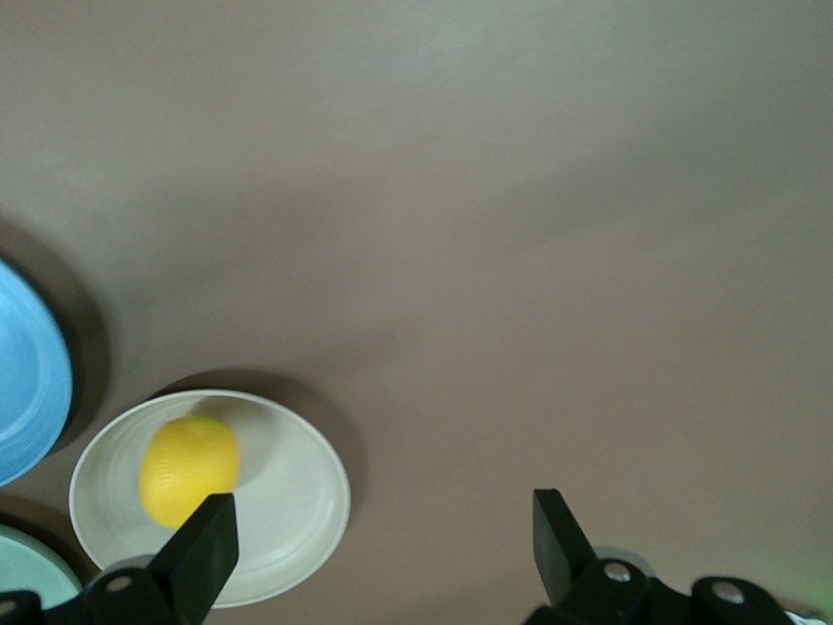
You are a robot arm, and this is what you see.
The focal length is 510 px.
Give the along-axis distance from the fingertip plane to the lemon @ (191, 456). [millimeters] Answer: 160 millimeters along the approach axis.
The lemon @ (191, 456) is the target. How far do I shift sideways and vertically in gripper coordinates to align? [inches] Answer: You'd move 5.4 inches left and 2.0 inches down.
